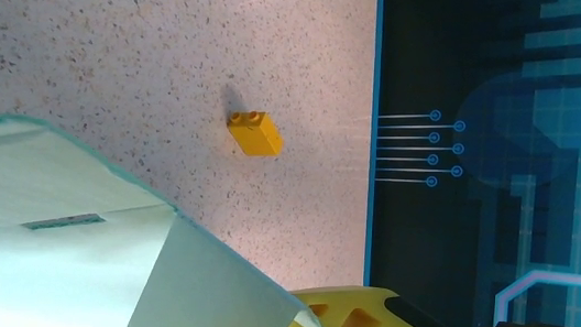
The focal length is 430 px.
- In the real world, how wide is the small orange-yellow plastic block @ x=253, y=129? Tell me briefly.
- Just about 1.5 in.
